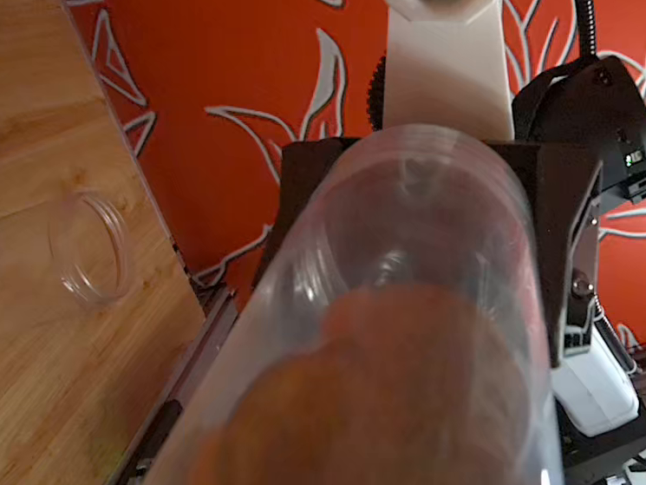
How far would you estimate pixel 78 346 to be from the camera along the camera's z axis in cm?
52.8

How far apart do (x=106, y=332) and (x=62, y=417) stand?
8.9 cm

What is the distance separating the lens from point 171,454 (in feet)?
0.308

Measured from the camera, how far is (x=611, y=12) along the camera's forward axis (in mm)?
630

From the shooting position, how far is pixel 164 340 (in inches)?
25.51

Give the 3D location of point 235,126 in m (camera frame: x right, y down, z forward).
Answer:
(-0.101, -0.139, 0.754)

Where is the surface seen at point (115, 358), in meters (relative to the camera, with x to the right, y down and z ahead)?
(-0.175, 0.093, 0.567)

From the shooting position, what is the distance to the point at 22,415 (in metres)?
0.460

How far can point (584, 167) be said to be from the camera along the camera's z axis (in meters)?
0.192

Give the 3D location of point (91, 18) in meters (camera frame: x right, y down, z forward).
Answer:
(-0.262, -0.249, 0.730)

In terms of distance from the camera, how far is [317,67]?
0.711 meters

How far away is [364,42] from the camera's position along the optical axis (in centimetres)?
69.2

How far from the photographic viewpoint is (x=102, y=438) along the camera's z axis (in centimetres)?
52.6

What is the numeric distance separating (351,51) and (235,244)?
0.942 feet
